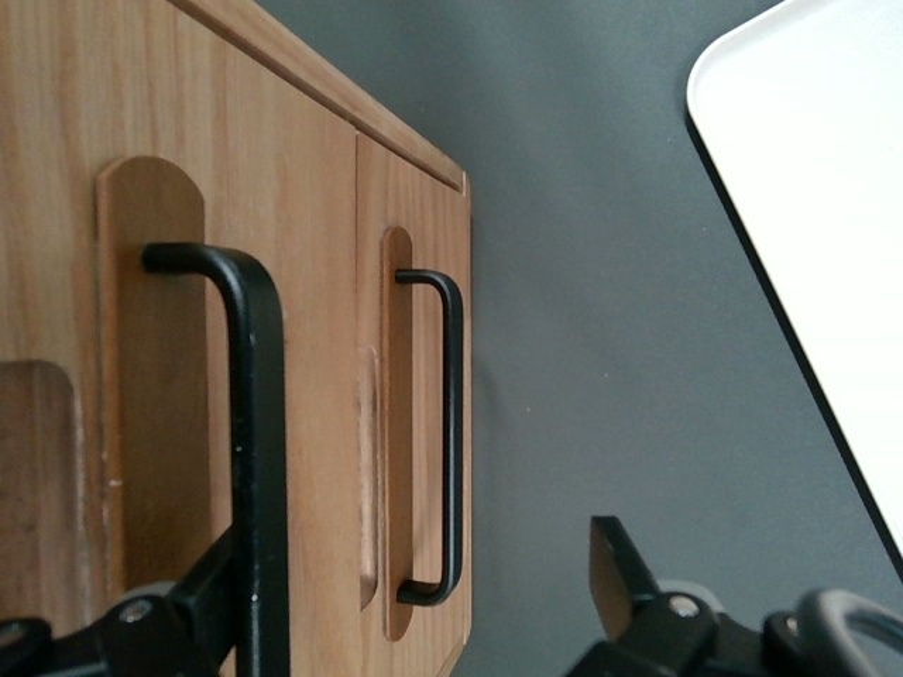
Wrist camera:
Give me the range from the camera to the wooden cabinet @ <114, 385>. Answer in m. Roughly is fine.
0.12
